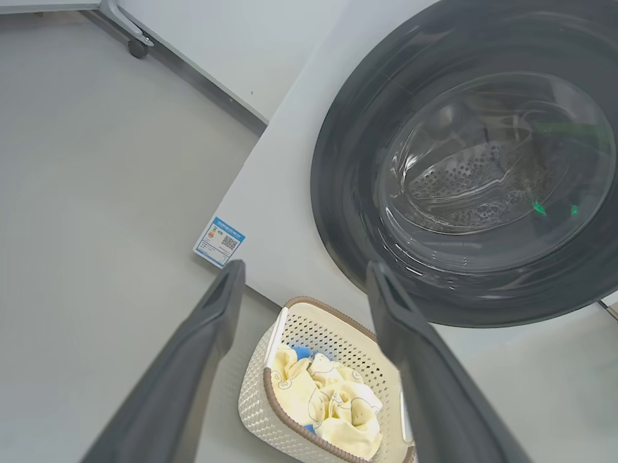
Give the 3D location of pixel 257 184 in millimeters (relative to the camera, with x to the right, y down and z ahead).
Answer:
(-81, -73, 491)

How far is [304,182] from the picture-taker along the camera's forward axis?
1.590 ft

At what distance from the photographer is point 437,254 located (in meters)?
0.56

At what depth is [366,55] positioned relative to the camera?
0.36 m

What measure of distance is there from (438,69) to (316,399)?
20.55 inches

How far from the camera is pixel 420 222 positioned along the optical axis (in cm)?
54.5

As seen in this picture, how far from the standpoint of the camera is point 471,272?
53.4 cm

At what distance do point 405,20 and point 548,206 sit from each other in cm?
33.3

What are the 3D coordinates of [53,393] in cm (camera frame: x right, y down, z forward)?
(-35.2, 22.4, 42.0)

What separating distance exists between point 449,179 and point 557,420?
130.6 cm

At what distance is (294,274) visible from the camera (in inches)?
22.99

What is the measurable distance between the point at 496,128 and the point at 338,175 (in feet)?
0.74

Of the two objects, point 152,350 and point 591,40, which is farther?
point 152,350

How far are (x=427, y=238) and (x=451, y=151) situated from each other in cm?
15.9

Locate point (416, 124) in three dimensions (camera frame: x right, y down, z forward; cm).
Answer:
(15.0, -15.0, 44.1)

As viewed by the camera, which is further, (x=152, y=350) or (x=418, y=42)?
(x=152, y=350)

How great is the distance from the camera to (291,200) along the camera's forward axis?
503 millimetres

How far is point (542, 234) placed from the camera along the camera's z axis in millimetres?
472

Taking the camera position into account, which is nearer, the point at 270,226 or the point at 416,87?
the point at 416,87

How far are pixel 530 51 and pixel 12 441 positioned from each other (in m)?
0.77

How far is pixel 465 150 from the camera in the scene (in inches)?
18.37
